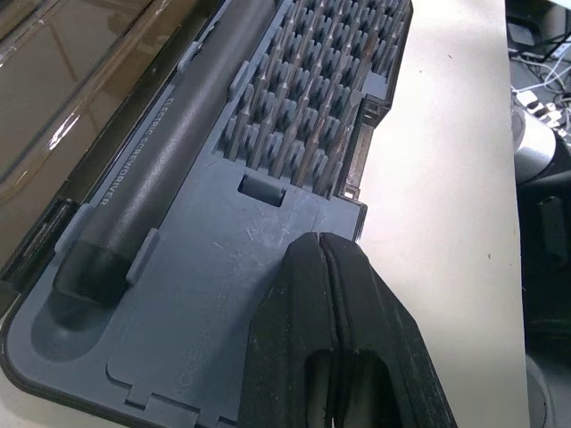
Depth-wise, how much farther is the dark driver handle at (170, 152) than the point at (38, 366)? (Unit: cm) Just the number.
2.2

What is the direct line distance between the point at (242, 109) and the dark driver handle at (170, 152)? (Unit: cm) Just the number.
3.0

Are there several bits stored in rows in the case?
Yes, several bits are arranged in rows in the case.

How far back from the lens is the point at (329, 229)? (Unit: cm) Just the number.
10.7

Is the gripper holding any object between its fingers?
No, the gripper's fingers appear closed together with no object held between them.

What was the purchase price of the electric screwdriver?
The price of the electric screwdriver cannot be determined from the photo.

